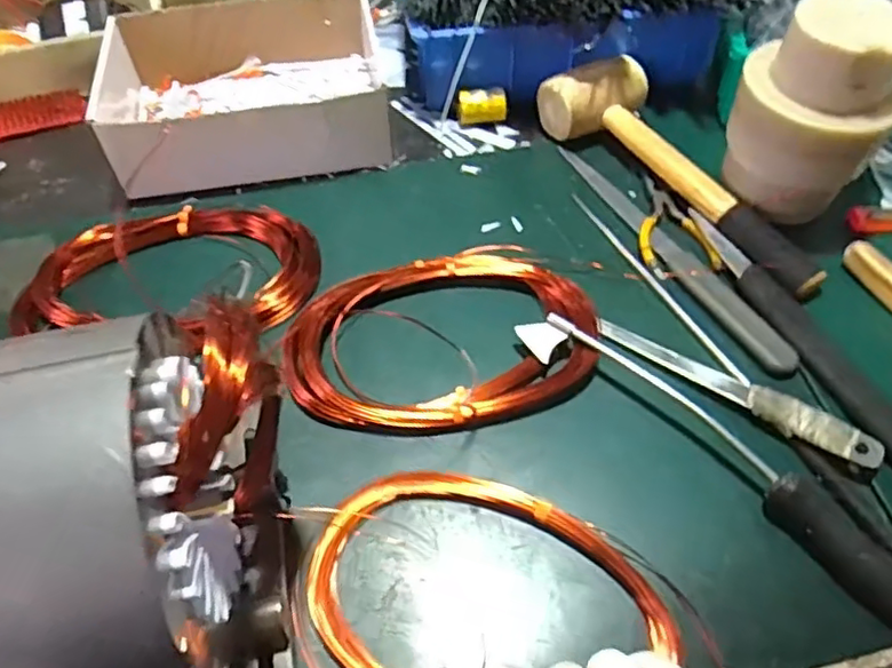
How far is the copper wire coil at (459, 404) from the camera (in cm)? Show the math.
Endpoints: (281, 372), (598, 318)
True size: about 22.1 cm
Size in pixels = sqrt((598 - 281)^2 + (372 - 318)^2) = 322 px
Focal length: about 690 px
Distance from the camera = focal length * true size / size in pixels = 690 * 22.1 / 322 = 47.4 cm
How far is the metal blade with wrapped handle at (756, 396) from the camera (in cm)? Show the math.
Endpoints: (600, 333), (883, 458)
True size: about 20.4 cm
Size in pixels = sqrt((883 - 600)^2 + (458 - 333)^2) = 309 px
Distance from the camera = focal length * true size / size in pixels = 690 * 20.4 / 309 = 45.6 cm
